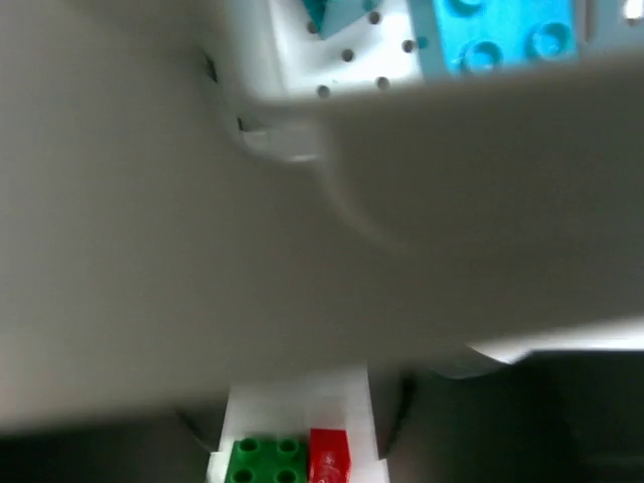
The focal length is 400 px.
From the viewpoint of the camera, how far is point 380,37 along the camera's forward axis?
0.112 meters

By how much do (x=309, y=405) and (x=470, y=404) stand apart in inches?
5.26

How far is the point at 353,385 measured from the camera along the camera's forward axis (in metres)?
0.165

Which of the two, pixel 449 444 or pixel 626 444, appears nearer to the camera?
pixel 626 444

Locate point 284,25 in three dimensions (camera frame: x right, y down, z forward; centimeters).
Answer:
(-0.8, -6.1, 11.0)

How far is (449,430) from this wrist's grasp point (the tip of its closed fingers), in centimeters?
10.3

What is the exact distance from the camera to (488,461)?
0.131 feet

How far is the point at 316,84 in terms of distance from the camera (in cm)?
11.4

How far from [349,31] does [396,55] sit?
0.050 feet

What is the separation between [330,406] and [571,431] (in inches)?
5.80

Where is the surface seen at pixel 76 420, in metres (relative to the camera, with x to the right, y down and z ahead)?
(-0.031, 0.023, 0.051)

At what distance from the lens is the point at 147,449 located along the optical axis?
6.7 cm

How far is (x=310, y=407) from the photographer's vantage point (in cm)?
16.6

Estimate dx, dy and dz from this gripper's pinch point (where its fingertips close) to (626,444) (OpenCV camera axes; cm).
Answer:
(2.9, -0.2, -12.0)

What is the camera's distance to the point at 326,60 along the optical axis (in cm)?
11.2

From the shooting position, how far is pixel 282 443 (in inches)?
6.54

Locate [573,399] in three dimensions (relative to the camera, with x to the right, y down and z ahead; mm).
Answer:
(21, 12, 31)

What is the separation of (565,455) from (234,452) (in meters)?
0.156

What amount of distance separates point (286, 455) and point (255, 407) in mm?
23

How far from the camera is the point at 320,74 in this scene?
0.113 m

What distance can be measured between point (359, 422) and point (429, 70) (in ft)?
0.452
